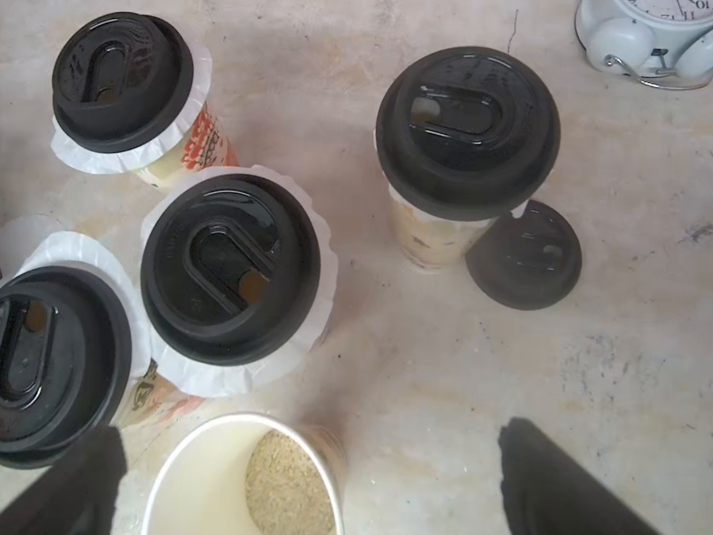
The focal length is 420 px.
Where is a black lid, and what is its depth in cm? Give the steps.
Pixel: (469, 131)
Endpoints: (467, 47), (467, 220)
Apparent size = 220 - 47 = 173 px
Actual size ≈ 8.4 cm
Distance from the camera = focal length · actual size / apparent size = 420 · 8.4 / 173 = 20.4 cm
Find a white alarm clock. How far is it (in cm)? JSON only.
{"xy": [655, 28], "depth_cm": 35.7}
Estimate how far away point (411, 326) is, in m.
0.354
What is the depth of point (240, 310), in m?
0.183
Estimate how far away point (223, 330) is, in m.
0.180
